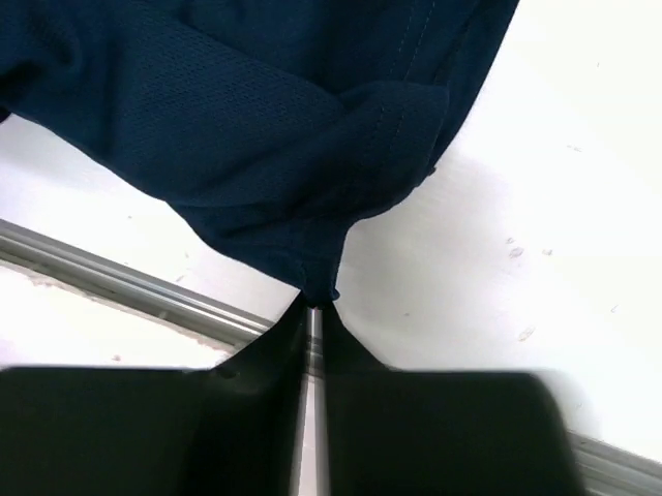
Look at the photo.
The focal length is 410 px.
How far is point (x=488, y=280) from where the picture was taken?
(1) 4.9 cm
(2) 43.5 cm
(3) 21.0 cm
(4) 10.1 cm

3

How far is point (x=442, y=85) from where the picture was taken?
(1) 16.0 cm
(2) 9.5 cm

1

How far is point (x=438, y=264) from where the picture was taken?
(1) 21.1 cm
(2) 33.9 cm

1

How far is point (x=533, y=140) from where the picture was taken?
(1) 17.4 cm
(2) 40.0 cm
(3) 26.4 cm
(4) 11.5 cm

1

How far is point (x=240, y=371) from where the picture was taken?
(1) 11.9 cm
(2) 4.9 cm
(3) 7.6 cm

3

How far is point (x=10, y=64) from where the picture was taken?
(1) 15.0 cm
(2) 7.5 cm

1

